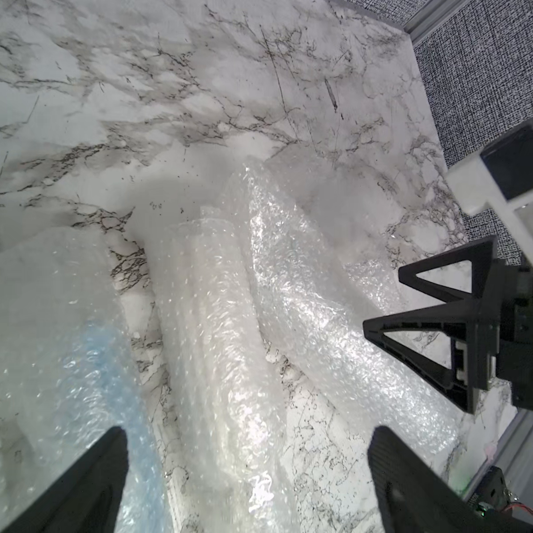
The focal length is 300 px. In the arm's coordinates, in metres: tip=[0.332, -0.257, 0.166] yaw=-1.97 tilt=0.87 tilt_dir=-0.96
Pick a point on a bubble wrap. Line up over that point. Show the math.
Bubble wrap: pixel (224, 380)
Where the gripper would land: (148, 394)
Offset right in the image ~ 0.040 m
Offset up in the image ~ 0.008 m
Image right, in the arm's axes = (cos(yaw), sin(yaw)) = (cos(-1.97), sin(-1.97)) = (-0.389, -0.921)
Image up, in the arm's axes = (-sin(yaw), cos(yaw)) = (0.921, -0.389)
Move = offset right * image right + offset up * image up = 0.040 * (-0.389, -0.921) + 0.008 * (0.921, -0.389) = (-0.008, -0.040) m
Target = tip + move = (0.332, -0.257) + (-0.008, -0.040) = (0.324, -0.297) m
Length of the move = sqrt((-0.008)**2 + (-0.040)**2) = 0.041 m
Lined up already (within 0.02 m)? 0.041 >= 0.02, so no
